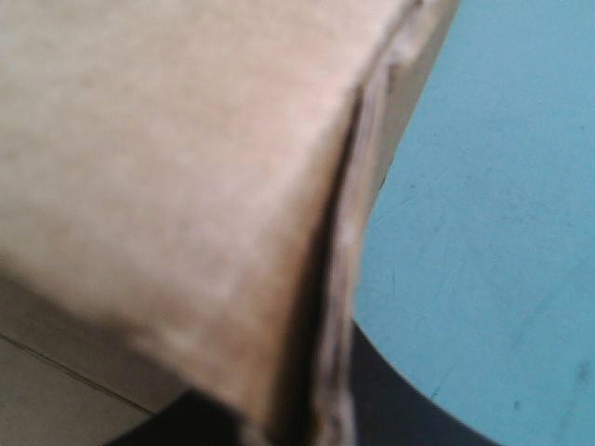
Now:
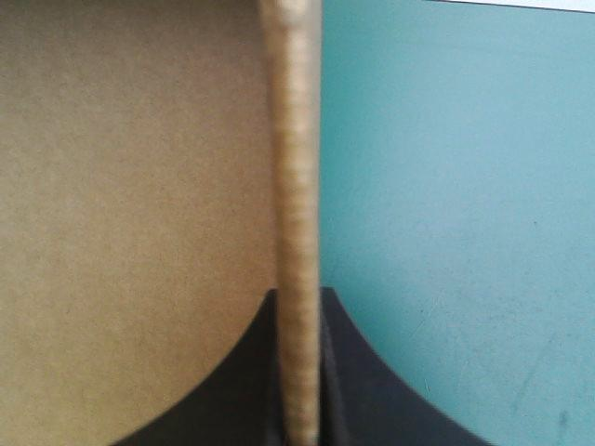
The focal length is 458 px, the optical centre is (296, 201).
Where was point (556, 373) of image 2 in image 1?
[581, 307]
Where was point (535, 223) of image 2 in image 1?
[580, 127]
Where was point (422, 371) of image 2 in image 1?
[394, 258]
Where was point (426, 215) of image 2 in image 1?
[445, 82]
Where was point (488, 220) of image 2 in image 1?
[523, 108]
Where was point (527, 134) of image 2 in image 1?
[585, 37]
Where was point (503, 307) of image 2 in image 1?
[523, 208]
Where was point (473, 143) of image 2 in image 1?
[521, 27]
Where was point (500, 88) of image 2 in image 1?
out of view
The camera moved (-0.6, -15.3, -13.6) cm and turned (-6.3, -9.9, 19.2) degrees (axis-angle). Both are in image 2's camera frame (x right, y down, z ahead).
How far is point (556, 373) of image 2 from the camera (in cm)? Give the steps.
Match in image 1: (581, 307)
Lens distortion: small
With the camera's turn undone = (581, 307) rotated by (6.3, 9.9, -19.2) degrees = (715, 141)
Disparity in y = 141 - 373 = -232 px
Pixels from centre = 141 - 201 = -60 px
Depth = (focal length * move down - pixels from centre * move ahead) / disparity = (458 * (-15.3) - (-60) * (-13.6)) / (-232) = (-7007.4 - 816) / (-232) = -7823.4 / (-232) = 33.7 cm
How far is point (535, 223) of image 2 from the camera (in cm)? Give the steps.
Match in image 1: (580, 127)
Lens distortion: small
With the camera's turn undone = (580, 127) rotated by (6.3, 9.9, -19.2) degrees = (658, -60)
Disparity in y = -60 - 223 = -283 px
Pixels from centre = -60 - 201 = -261 px
Depth = (focal length * move down - pixels from centre * move ahead) / disparity = (458 * (-15.3) - (-261) * (-13.6)) / (-283) = (-7007.4 - 3549.6) / (-283) = -10557 / (-283) = 37.3 cm
